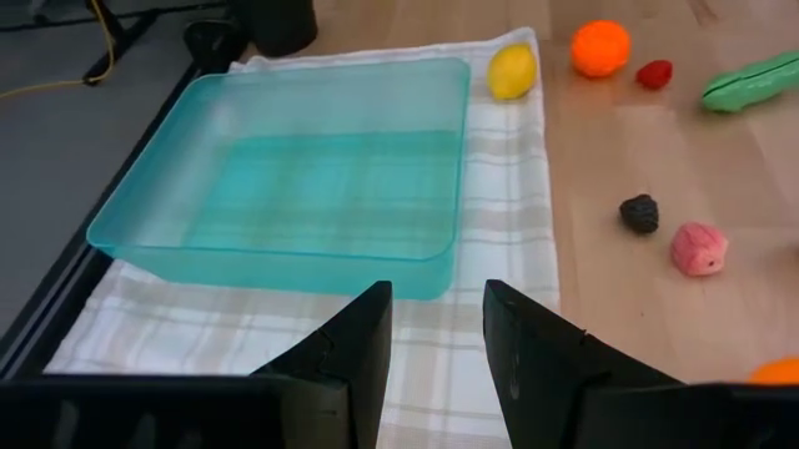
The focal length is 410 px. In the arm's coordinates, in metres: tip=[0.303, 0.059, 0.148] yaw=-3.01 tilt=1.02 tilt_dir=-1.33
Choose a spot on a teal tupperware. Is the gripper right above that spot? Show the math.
Teal tupperware: pixel (287, 192)
Going straight down, the gripper lands at: (468, 426)
Gap right in the picture: about -0.140 m
Gap up in the picture: about 0.193 m
Picture right, in the arm's axes = (cos(yaw), sin(yaw)) = (cos(-3.01), sin(-3.01)) = (-0.991, -0.131)
Picture up, in the arm's axes = (-sin(yaw), cos(yaw)) = (0.131, -0.991)
Move = gap right * picture right + gap up * picture up = -0.140 * (-0.991, -0.131) + 0.193 * (0.131, -0.991) = (0.164, -0.173) m
Goal = tip + move = (0.303, 0.059) + (0.164, -0.173) = (0.467, -0.114) m
Length of the move = sqrt(0.164^2 + (-0.173)^2) = 0.238 m
Lined up (within 0.02 m)? 0.238 >= 0.02, so no
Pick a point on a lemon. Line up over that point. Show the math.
Lemon: pixel (512, 66)
Going straight down, the gripper lands at: (468, 426)
Gap right in the picture: about 0.067 m
Gap up in the picture: about 0.278 m
Picture right, in the arm's axes = (cos(yaw), sin(yaw)) = (cos(-3.01), sin(-3.01)) = (-0.991, -0.131)
Picture up, in the arm's axes = (-sin(yaw), cos(yaw)) = (0.131, -0.991)
Move = gap right * picture right + gap up * picture up = 0.067 * (-0.991, -0.131) + 0.278 * (0.131, -0.991) = (-0.030, -0.284) m
Goal = tip + move = (0.303, 0.059) + (-0.030, -0.284) = (0.273, -0.225) m
Length of the move = sqrt((-0.030)^2 + (-0.284)^2) = 0.286 m
Lined up before moving (within 0.02 m)? 0.286 >= 0.02, so no
